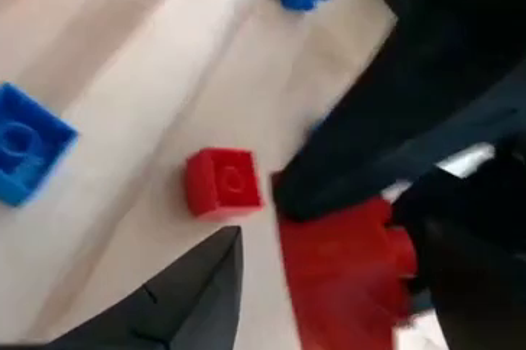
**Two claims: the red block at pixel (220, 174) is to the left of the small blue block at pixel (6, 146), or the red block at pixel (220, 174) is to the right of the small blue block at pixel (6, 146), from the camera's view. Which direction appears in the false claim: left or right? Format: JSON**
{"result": "left"}

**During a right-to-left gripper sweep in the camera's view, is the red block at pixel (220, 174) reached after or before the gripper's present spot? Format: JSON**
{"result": "after"}

